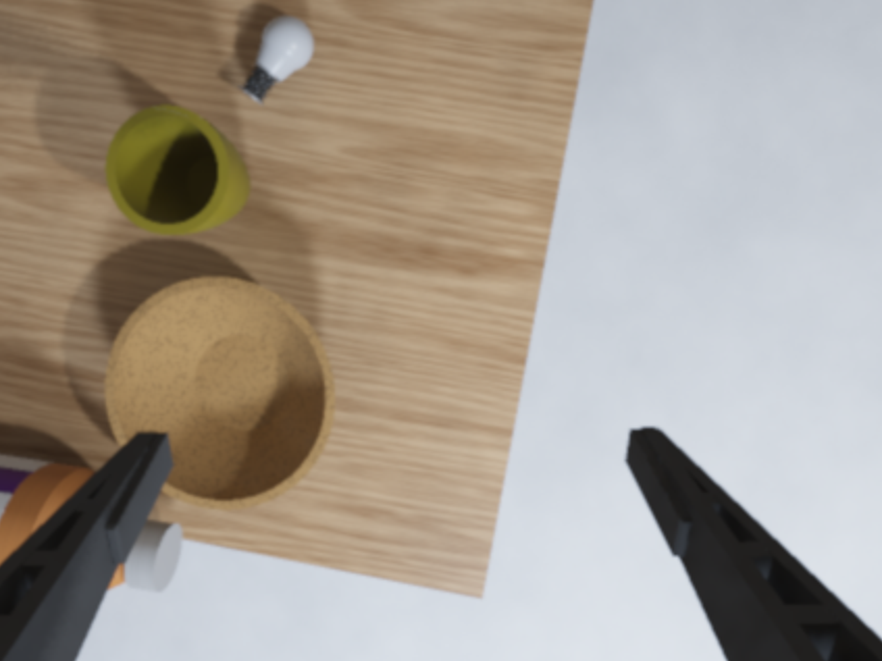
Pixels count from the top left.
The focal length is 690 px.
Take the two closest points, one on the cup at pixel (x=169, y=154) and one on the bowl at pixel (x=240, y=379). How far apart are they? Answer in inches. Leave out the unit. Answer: 0.8
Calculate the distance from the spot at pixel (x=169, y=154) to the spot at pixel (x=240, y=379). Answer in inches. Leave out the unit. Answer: 4.2
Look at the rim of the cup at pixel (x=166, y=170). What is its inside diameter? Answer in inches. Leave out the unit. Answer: 1.7
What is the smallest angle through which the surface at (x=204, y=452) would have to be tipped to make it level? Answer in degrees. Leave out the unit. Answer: 46
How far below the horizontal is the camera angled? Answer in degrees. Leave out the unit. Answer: 83
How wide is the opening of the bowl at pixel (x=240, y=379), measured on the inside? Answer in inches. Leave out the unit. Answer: 3.7
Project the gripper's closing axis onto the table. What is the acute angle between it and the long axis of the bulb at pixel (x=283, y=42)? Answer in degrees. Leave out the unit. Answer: 52
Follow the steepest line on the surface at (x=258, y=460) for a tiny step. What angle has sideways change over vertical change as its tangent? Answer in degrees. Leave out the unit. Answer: 43
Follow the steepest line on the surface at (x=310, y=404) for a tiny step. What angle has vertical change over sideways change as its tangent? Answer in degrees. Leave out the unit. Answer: 50
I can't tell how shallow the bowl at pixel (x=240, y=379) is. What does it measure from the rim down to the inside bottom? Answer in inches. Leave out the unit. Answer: 1.2
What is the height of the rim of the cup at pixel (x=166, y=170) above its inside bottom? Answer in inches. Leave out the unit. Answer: 2.0
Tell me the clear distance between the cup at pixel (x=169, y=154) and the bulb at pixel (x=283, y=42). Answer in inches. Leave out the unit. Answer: 0.9
